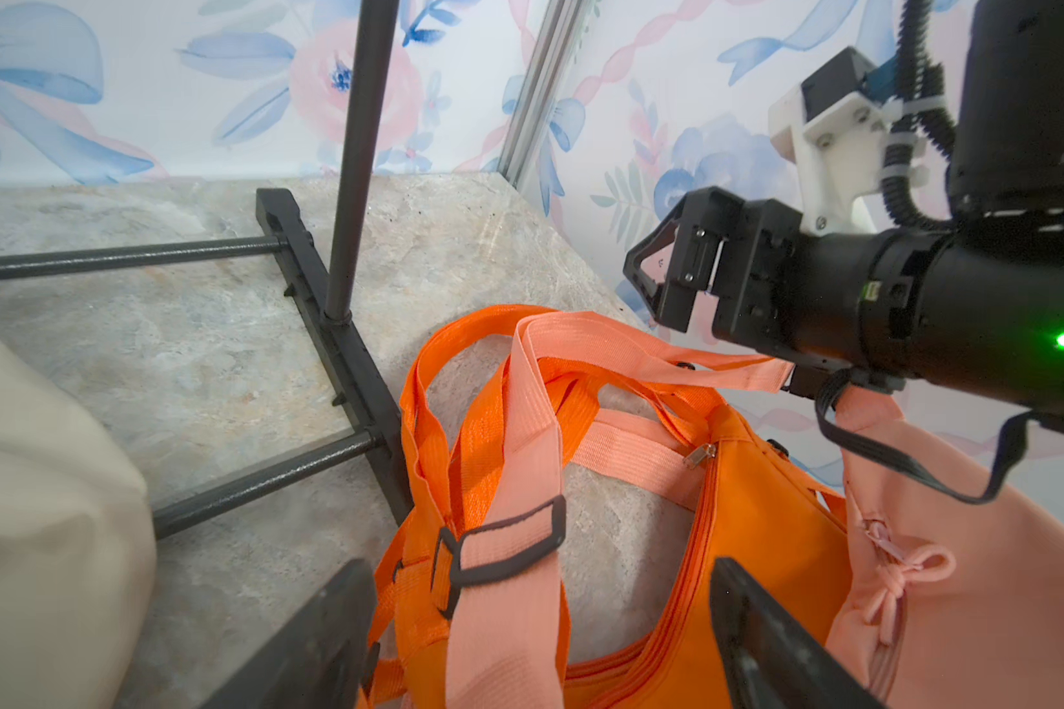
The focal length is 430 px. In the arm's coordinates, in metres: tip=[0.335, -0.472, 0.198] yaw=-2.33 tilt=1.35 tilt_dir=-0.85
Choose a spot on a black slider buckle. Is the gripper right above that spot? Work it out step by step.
Black slider buckle: at (521, 559)
Spot straight below the gripper: below the image
Gap right in the image ≈ 0.016 m
Gap up in the image ≈ 0.030 m
Image right, in the arm's axes = (cos(yaw), sin(yaw)) = (cos(-2.33), sin(-2.33)) = (-0.688, -0.725)
Image up, in the arm's axes = (-sin(yaw), cos(yaw)) = (0.725, -0.688)
Move = gap right × image right + gap up × image up = 0.016 × (-0.688, -0.725) + 0.030 × (0.725, -0.688) = (0.011, -0.032) m
Target = tip + move = (0.335, -0.472) + (0.011, -0.032) = (0.346, -0.504) m
Distance to move = √(0.011² + (-0.032)²) = 0.034 m
Lined up (within 0.02 m)? 0.034 ≥ 0.02, so no
